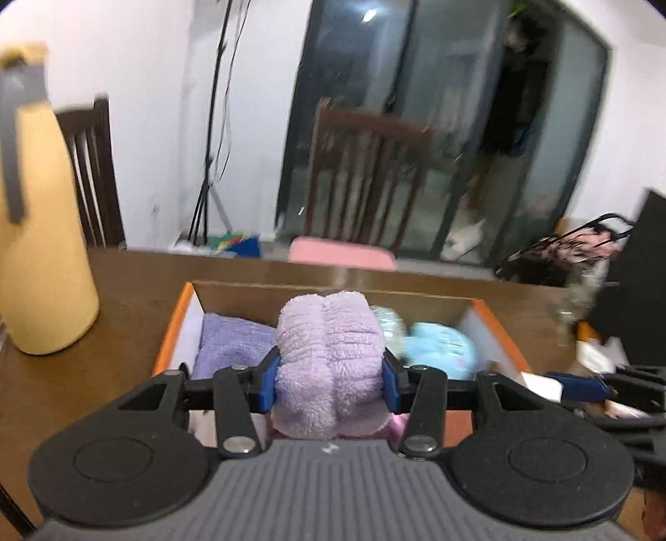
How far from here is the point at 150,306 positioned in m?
0.33

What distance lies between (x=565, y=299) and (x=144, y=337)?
71.0 cm

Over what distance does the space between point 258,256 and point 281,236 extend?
0.52 m

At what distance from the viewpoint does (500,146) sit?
238.6 centimetres

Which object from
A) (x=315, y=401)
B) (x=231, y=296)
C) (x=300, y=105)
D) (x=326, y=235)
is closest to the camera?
(x=315, y=401)

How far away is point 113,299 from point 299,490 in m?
0.39

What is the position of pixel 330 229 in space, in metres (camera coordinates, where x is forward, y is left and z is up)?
(1.206, 0.004, 0.193)

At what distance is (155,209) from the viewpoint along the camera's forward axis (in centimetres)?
128.7

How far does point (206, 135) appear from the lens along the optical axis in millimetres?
1448

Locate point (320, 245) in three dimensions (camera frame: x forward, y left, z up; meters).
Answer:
(1.094, 0.041, 0.120)

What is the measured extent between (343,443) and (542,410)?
5.3cm

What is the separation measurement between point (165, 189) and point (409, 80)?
147.8 centimetres

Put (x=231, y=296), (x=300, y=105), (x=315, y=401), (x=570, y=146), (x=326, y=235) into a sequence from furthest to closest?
(x=570, y=146)
(x=300, y=105)
(x=326, y=235)
(x=231, y=296)
(x=315, y=401)

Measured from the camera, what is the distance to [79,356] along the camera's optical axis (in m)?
0.24

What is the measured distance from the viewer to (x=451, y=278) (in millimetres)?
531

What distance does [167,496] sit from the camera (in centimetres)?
4.0

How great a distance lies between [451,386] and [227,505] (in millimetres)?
80

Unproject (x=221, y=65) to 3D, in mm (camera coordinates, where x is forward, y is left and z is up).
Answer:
(1216, 551, 1072)

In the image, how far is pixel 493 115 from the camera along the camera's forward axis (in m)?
2.23

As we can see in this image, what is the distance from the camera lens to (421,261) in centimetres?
218.1

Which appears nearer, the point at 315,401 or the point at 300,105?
the point at 315,401

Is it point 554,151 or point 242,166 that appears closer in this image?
point 242,166

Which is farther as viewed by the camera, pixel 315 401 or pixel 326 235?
pixel 326 235
